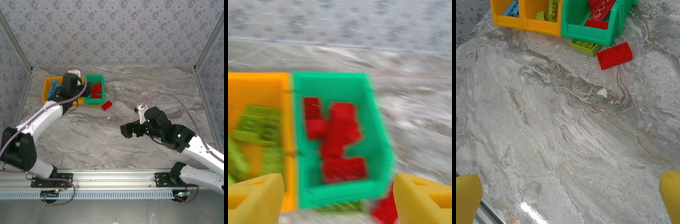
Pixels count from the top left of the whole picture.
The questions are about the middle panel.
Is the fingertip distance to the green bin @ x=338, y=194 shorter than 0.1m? no
